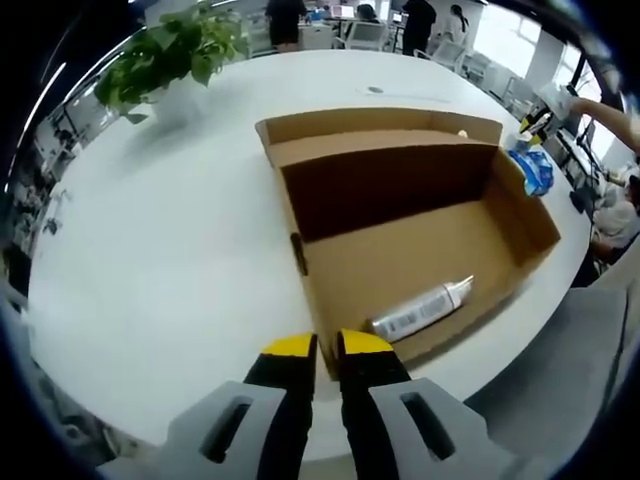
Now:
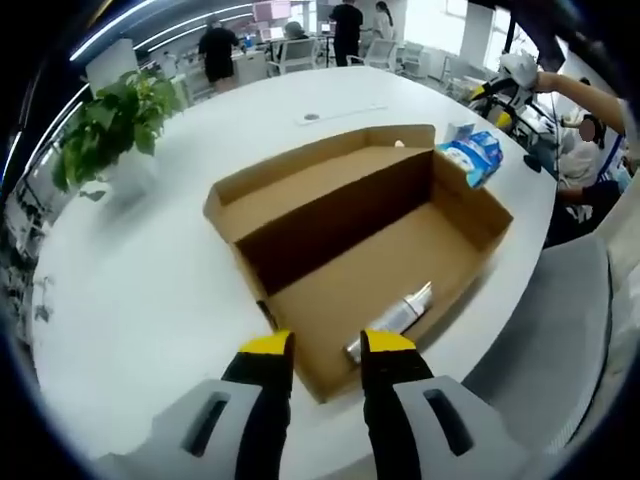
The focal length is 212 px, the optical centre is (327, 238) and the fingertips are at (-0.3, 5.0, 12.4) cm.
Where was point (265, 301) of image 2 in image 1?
[300, 239]
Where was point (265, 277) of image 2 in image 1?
[303, 220]
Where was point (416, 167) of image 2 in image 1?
[477, 159]
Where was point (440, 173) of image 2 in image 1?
[499, 171]
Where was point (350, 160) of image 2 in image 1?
[412, 134]
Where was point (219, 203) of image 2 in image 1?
[268, 137]
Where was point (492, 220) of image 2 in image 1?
[540, 234]
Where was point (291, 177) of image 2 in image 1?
[349, 133]
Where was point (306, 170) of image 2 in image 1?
[365, 132]
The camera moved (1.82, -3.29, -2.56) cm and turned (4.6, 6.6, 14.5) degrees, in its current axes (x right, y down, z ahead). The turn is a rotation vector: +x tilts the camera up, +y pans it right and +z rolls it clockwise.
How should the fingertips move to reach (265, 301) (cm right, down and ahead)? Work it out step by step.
Match in image 1: (300, 239)
Lens distortion: too large to triangulate
Depth by eye: about 16.2 cm
Right of the camera: about -5.1 cm
Down from the camera: about 5.2 cm
From the fingertips = (right, down, depth) - fingertips = (-5.1, 5.2, 16.2) - (-0.3, 5.0, 12.4) = (-4.8, 0.2, 3.8) cm
Would closing now pinch that exact spot? no
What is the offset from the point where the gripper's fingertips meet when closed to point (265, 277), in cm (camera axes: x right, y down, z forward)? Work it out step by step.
Match in image 1: (303, 220)
Lens distortion: too large to triangulate
Depth by eye: about 23.3 cm
Right of the camera: about -7.2 cm
Down from the camera: about 4.5 cm
From the fingertips = (right, down, depth) - fingertips = (-7.2, 4.5, 23.3) - (-0.3, 5.0, 12.4) = (-6.9, -0.5, 10.9) cm
Would closing now pinch that exact spot? no
